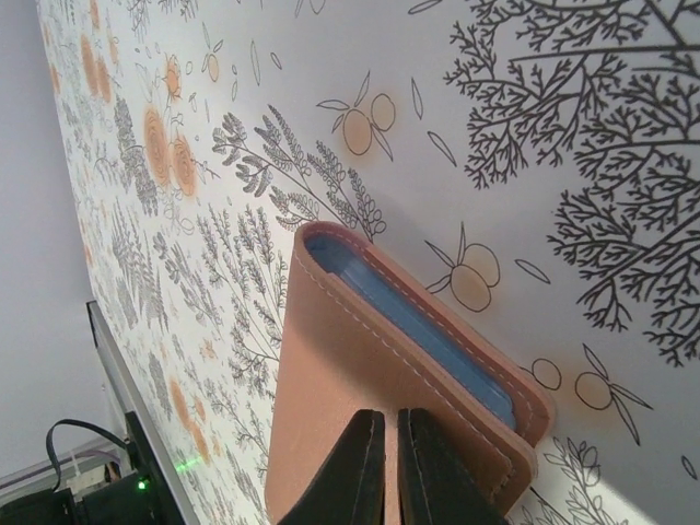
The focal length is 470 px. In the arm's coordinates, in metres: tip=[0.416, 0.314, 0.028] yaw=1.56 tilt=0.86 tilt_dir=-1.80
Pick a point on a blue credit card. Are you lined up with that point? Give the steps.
Blue credit card: at (334, 256)
Spot straight below the gripper: (460, 400)
Gap right in the picture: about -0.033 m
Gap up in the picture: about 0.030 m
Picture right, in the arm's axes = (cos(yaw), sin(yaw)) = (cos(1.56), sin(1.56)) = (0.011, 1.000)
Picture up, in the arm's axes = (-sin(yaw), cos(yaw)) = (-1.000, 0.011)
Move = gap right * picture right + gap up * picture up = -0.033 * (0.011, 1.000) + 0.030 * (-1.000, 0.011) = (-0.030, -0.033) m
New position = tip + move = (0.416, 0.314) + (-0.030, -0.033) = (0.386, 0.281) m
Distance to move = sqrt((-0.030)^2 + (-0.033)^2) = 0.045 m
Lined up (within 0.02 m)? 0.045 >= 0.02, so no
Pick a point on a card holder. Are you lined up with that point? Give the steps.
Card holder: at (382, 354)
Spot straight below the gripper: (460, 400)
Gap right in the picture: about -0.007 m
Gap up in the picture: about 0.014 m
Picture right, in the arm's axes = (cos(yaw), sin(yaw)) = (cos(1.56), sin(1.56)) = (0.011, 1.000)
Picture up, in the arm's axes = (-sin(yaw), cos(yaw)) = (-1.000, 0.011)
Move = gap right * picture right + gap up * picture up = -0.007 * (0.011, 1.000) + 0.014 * (-1.000, 0.011) = (-0.014, -0.007) m
New position = tip + move = (0.416, 0.314) + (-0.014, -0.007) = (0.402, 0.307) m
Distance to move = sqrt((-0.014)^2 + (-0.007)^2) = 0.016 m
Lined up (within 0.02 m)? 0.016 < 0.02, so yes
